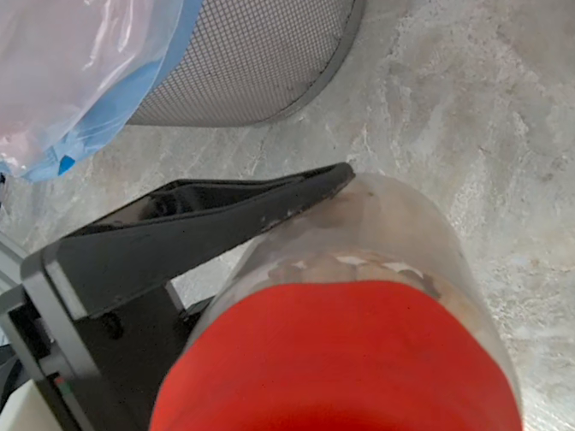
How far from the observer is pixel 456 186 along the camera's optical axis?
0.381 m

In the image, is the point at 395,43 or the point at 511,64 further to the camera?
the point at 395,43

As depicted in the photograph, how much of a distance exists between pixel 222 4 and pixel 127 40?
69mm

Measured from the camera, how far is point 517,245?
0.359m

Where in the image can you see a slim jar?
(390,239)

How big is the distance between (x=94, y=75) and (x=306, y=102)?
0.680ft

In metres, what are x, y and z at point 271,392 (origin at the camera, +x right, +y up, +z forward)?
(-0.002, -0.021, 0.074)

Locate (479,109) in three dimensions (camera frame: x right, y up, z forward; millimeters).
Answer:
(128, 65, 372)

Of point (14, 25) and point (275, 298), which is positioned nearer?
point (275, 298)

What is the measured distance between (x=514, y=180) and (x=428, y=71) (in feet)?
0.305

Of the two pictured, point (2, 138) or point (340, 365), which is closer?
point (340, 365)

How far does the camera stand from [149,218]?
162 mm

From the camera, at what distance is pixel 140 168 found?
1.839 feet

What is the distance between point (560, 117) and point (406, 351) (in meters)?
0.308

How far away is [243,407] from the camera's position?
0.074m

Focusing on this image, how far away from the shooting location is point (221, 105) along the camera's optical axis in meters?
0.394

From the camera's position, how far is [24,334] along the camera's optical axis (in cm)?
16.8

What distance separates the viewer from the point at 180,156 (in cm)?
53.0
